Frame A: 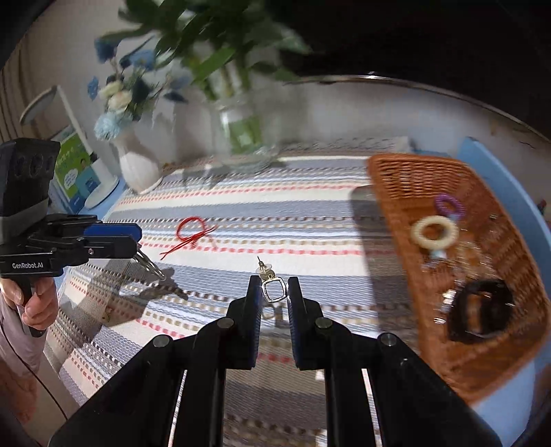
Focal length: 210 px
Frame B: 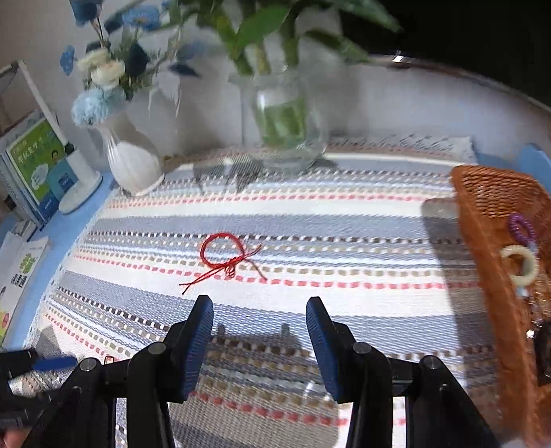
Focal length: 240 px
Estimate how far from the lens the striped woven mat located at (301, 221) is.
29 cm.
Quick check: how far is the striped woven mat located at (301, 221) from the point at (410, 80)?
29 cm.
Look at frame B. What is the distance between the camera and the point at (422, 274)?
21 cm.
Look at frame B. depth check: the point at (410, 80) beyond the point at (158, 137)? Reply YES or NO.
NO.
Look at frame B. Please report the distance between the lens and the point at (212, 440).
14 cm.
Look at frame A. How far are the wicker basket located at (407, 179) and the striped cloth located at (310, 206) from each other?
15 cm.
